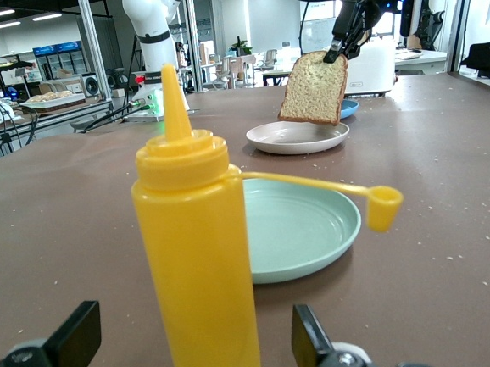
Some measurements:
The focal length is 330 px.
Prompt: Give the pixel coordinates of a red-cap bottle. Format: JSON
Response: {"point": null}

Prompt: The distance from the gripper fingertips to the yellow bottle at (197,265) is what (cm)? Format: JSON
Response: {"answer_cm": 4}

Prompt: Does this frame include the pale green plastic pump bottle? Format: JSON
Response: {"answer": false}

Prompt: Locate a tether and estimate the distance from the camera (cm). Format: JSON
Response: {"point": [383, 207], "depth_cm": 10}

